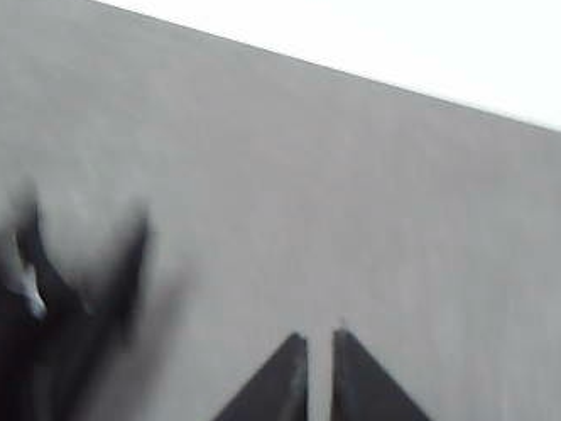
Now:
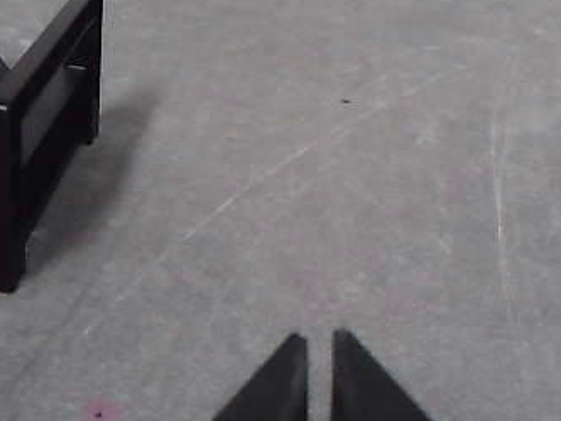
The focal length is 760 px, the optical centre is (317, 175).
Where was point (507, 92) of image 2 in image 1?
[533, 273]
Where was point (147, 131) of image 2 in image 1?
[183, 313]
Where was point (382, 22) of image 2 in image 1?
[421, 177]
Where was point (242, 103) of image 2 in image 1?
[275, 280]
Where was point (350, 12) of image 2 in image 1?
[391, 163]
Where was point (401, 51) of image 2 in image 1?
[435, 216]
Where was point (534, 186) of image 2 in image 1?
[545, 400]
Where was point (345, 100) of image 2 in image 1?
[374, 279]
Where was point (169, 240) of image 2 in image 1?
out of view
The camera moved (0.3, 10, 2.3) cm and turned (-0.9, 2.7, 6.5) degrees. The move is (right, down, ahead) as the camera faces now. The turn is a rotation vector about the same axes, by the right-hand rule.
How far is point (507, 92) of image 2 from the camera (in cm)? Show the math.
In image 1: (533, 273)
Lens distortion: small
Without the rotation = (533, 273) rotated by (0.9, -2.7, -6.5) degrees = (503, 237)
Parallax in y = 237 - 92 = 145 px
Pixels from centre = 237 - 175 = 62 px
Depth = (focal length * move down - pixels from centre * move ahead) / parallax = (760 * 10 - 62 * 2.3) / 145 = (7600 - 142.6) / 145 = 7457.4 / 145 = 51.4 cm
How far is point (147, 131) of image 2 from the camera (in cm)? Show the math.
In image 1: (183, 313)
Lens distortion: small
Without the rotation = (183, 313) rotated by (0.9, -2.7, -6.5) degrees = (162, 318)
Parallax in y = 318 - 131 = 187 px
Pixels from centre = 318 - 175 = 143 px
Depth = (focal length * move down - pixels from centre * move ahead) / parallax = (760 * 10 - 143 * 2.3) / 187 = (7600 - 328.9) / 187 = 7271.1 / 187 = 38.9 cm
